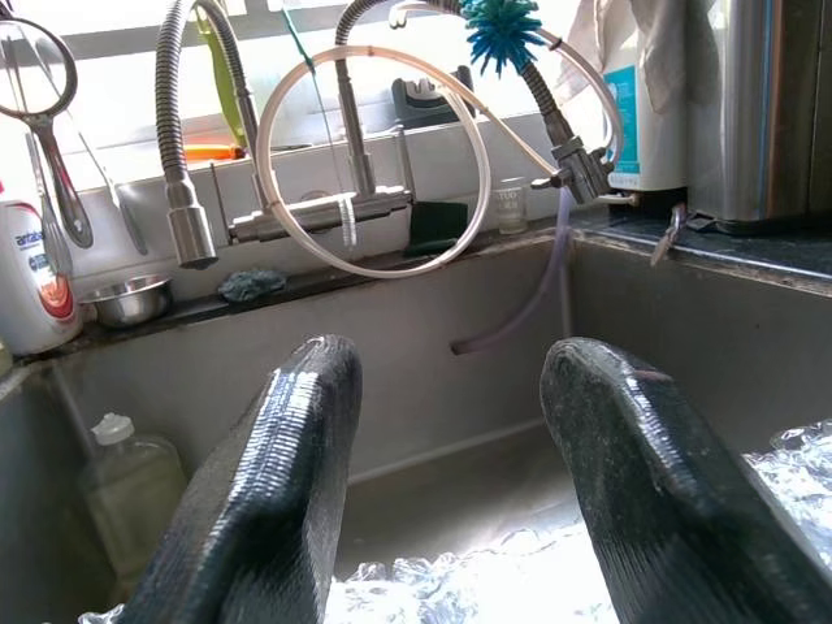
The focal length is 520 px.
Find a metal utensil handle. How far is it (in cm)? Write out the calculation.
Location: (76, 221)
Opposite edges: (42, 120), (84, 247)
Size in the image = √((84 − 42)² + (247 − 120)²) = 134 px
Physical size ≈ 11.9 cm
Distance = focal length × physical size / size in the image = 520 × 11.9 / 134 = 46.2 cm
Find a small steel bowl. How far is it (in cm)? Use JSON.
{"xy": [134, 302], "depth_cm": 48.6}
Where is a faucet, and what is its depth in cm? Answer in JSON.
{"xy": [319, 215], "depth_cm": 51.8}
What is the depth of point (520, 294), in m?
0.584
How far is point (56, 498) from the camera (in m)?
0.427
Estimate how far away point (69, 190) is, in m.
0.490
